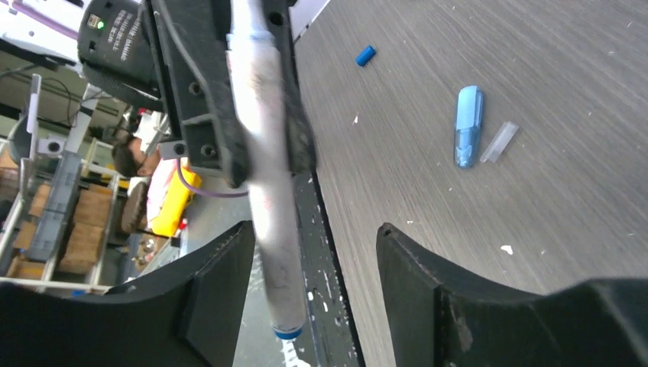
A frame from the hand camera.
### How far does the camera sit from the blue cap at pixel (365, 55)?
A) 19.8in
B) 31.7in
A

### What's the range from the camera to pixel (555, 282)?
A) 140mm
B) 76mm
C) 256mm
C

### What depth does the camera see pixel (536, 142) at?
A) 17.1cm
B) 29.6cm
B

